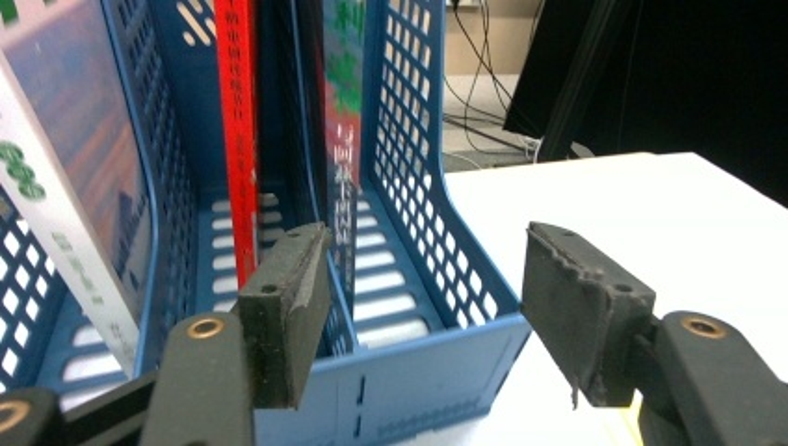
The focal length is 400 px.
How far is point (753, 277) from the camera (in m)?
0.365
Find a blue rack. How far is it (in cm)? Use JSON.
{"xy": [404, 381], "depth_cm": 18.2}
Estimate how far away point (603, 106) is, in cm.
140.8
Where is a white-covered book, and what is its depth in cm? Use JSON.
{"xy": [73, 173], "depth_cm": 14.2}
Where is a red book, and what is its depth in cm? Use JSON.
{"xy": [236, 32], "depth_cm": 14.2}
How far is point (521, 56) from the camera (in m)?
1.684
